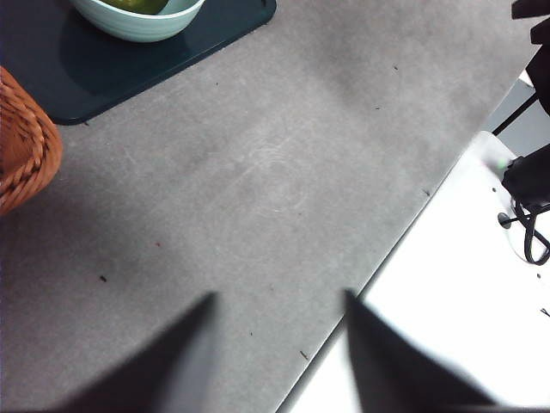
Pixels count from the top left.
With the bowl located at [125, 25] as reference, answer right or left: where is the brown wicker basket located at [31, 148] in the image?
left

Is the dark tray located at [79, 70] to be moved right or left in the image to line up with the gripper, which stays still?
right

Answer down or up: on screen, which way is the bowl located at [125, 25] from the brown wicker basket located at [31, 148]?
up

Say whether the dark tray located at [79, 70] appears up or down from the brown wicker basket located at [31, 148] in the image.
up

In the direction the gripper is pointing, would moving 92 mm take the fingertips beyond the dark tray located at [79, 70]?
no

